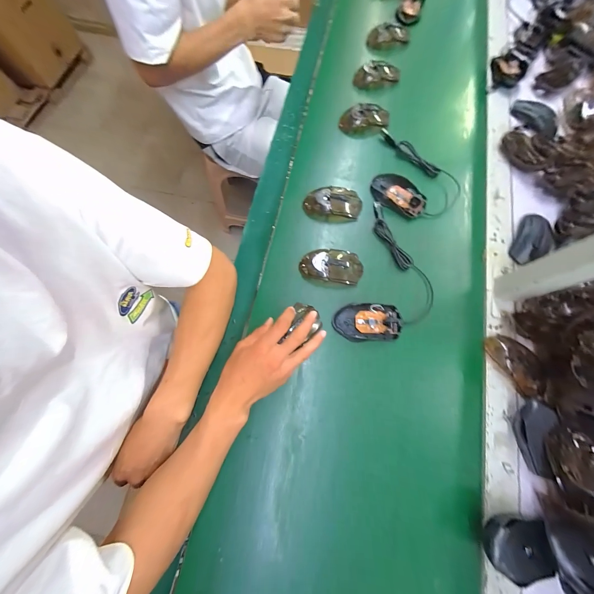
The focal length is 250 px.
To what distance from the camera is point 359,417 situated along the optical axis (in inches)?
22.87

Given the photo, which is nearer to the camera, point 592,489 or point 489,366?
point 592,489

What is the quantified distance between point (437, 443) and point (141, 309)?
1.874ft

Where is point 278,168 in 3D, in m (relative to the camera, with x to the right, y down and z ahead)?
(-0.038, -0.263, 0.512)

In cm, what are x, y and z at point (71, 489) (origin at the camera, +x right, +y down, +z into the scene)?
(-23.2, 19.8, 25.7)

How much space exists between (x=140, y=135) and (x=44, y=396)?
6.452 ft

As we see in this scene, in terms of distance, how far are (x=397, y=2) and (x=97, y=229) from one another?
3.225 ft

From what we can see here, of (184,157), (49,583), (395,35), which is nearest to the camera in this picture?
(49,583)

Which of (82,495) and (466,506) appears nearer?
(82,495)

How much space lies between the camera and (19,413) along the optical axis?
21.1 cm

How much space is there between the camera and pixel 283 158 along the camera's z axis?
0.521 m

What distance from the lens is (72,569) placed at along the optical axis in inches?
9.12

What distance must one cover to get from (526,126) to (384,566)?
939mm

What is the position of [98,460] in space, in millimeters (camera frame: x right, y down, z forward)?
(-232, 190, 291)

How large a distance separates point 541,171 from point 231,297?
2.194 ft

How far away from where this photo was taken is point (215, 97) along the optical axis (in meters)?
0.719

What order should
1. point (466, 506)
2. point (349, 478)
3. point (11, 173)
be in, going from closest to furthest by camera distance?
1. point (11, 173)
2. point (466, 506)
3. point (349, 478)

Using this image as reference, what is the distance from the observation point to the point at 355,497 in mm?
513

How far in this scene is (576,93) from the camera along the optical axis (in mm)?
570

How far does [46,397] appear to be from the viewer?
235 mm

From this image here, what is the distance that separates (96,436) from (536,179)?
0.868 metres

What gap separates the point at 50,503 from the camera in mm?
234
